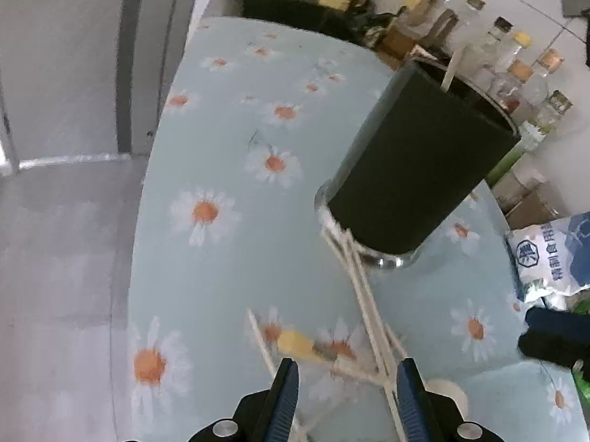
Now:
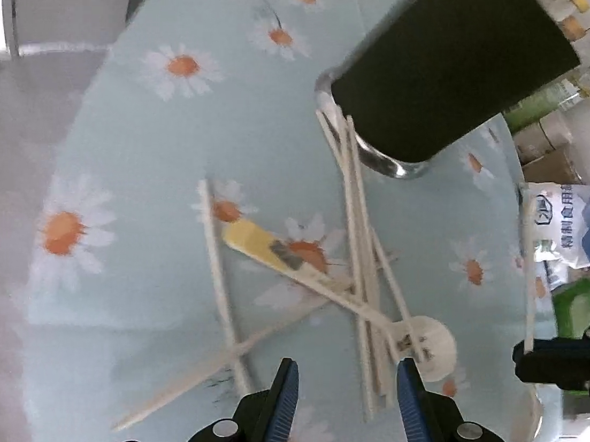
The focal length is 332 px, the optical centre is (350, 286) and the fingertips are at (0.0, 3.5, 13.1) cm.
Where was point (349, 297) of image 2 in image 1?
[376, 375]
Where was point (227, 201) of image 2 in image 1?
[270, 324]
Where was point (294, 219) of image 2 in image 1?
[323, 327]
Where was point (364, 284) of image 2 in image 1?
[384, 362]
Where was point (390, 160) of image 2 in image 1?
[387, 256]
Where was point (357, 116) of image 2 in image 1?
[353, 227]
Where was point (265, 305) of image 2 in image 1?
[316, 397]
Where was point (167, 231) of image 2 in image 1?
[230, 354]
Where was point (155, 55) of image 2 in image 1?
[179, 204]
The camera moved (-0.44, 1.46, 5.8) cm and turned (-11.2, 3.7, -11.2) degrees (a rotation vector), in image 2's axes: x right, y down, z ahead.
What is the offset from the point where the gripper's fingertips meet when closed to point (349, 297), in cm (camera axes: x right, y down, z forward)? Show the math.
Match in image 1: (376, 375)
Lens distortion: too large to triangulate
Depth ≈ 18.9 cm
Right of the camera = (x − centre x) × depth ÷ focal length = (349 − 350) × 18.9 ÷ 332 = -0.1 cm
Down from the camera = (y − centre y) × depth ÷ focal length = (297 − 286) × 18.9 ÷ 332 = 0.6 cm
From the fingertips = (right, down, depth) − fingertips = (-0.1, 0.6, 18.9) − (0.0, 3.5, 13.1) = (-0.1, -2.9, 5.8) cm
Between the fingers? no
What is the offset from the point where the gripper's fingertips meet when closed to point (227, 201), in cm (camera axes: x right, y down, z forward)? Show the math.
Match in image 1: (270, 324)
Lens distortion: too large to triangulate
Depth ≈ 16.4 cm
Right of the camera ≈ -6.6 cm
Down from the camera ≈ -4.5 cm
From the fingertips = (right, down, depth) − fingertips = (-6.6, -4.5, 16.4) − (0.0, 3.5, 13.1) = (-6.6, -8.0, 3.3) cm
Between the fingers? no
